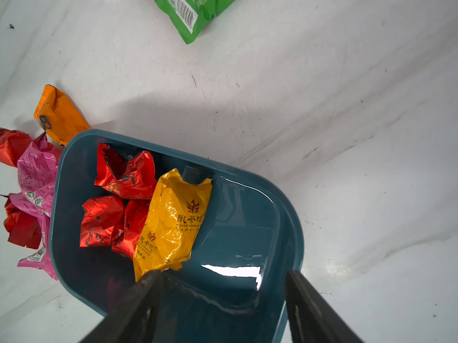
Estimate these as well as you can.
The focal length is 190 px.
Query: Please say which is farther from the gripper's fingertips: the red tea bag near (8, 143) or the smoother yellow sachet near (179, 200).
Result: red tea bag
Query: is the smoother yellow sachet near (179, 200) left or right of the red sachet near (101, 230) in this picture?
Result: right
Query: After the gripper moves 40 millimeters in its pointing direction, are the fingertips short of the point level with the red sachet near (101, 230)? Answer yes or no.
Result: Yes.
